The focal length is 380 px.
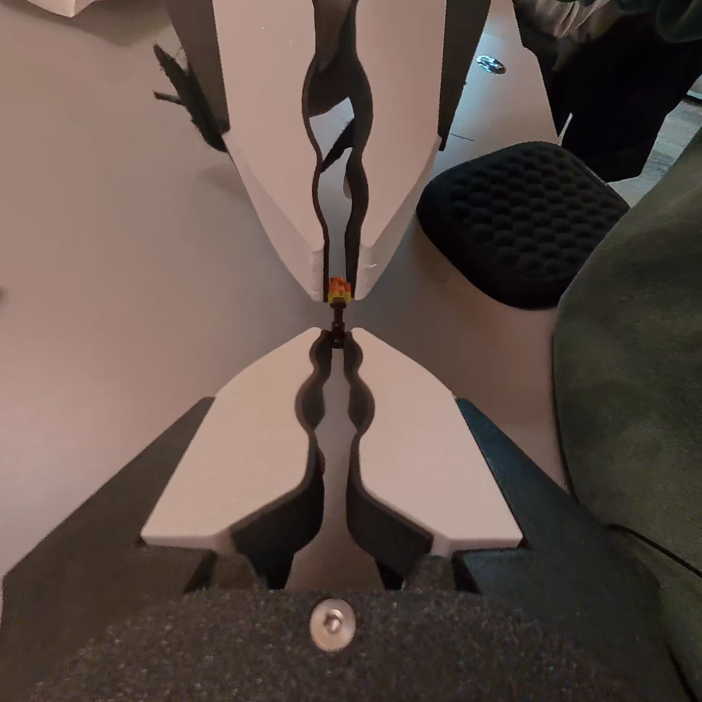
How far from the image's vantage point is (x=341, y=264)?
24.6 cm

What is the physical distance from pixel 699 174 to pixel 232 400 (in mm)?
247

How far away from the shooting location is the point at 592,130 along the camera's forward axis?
0.878 metres

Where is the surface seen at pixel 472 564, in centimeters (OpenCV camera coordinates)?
(1.9, 3.3, 6.0)

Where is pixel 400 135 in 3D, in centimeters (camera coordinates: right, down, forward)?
(1.4, -6.3, 11.6)

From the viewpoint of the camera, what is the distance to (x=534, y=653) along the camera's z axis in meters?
0.047

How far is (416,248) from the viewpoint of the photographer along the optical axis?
0.268m

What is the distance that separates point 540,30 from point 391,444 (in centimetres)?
96.4

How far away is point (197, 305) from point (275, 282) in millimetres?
46

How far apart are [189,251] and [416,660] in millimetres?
225

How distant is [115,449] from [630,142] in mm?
1120

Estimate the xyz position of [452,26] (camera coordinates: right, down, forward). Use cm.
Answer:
(2.8, -9.1, 11.2)

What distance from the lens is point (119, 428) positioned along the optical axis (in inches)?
6.57

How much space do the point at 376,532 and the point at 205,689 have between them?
0.116 feet

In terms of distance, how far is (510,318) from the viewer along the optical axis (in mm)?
256

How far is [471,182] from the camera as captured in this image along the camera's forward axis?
11.25 inches

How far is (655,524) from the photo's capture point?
157mm

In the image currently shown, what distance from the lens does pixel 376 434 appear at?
83mm
